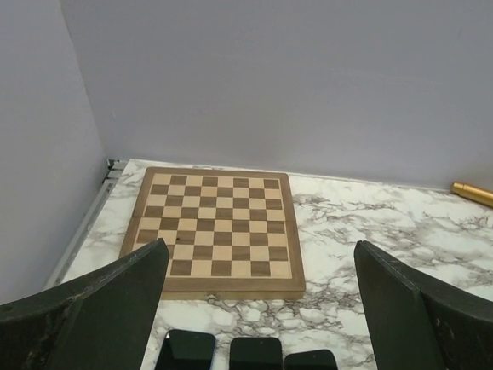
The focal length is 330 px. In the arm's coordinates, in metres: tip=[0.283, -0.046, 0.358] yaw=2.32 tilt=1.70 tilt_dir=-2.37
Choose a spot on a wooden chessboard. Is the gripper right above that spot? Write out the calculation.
Wooden chessboard: at (217, 230)
Going straight down, the gripper lands: below the picture
Offset right in the picture ≈ -0.055 m
Offset up in the picture ≈ 0.301 m
Picture right, in the arm's axes = (cos(yaw), sin(yaw)) = (cos(2.32), sin(2.32)) = (-0.681, 0.732)
Picture up, in the arm's axes = (-sin(yaw), cos(yaw)) = (-0.732, -0.681)
Move = offset right × picture right + offset up × picture up = -0.055 × (-0.681, 0.732) + 0.301 × (-0.732, -0.681) = (-0.183, -0.245) m
Goal = tip + move = (0.283, -0.046) + (-0.183, -0.245) = (0.100, -0.291) m
Distance to move = √((-0.183)² + (-0.245)²) = 0.306 m
Lined up (within 0.02 m)? 0.306 ≥ 0.02, so no
